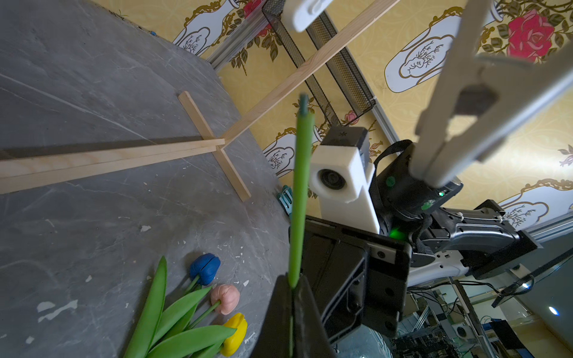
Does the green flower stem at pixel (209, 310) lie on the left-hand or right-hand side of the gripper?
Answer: left
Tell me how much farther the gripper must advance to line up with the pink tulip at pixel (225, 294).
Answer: 4.7in
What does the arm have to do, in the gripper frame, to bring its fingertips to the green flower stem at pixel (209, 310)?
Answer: left by 4.3in / down by 7.7in / forward by 4.1in
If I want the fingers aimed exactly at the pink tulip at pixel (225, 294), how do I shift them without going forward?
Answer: left by 3.5in / down by 7.3in
